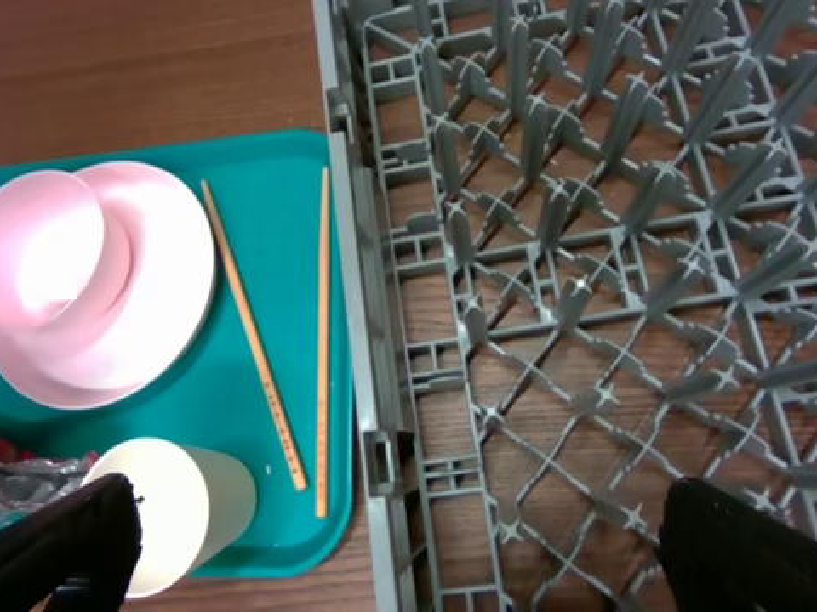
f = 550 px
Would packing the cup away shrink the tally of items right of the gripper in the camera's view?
no
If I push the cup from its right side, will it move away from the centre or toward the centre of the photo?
away from the centre
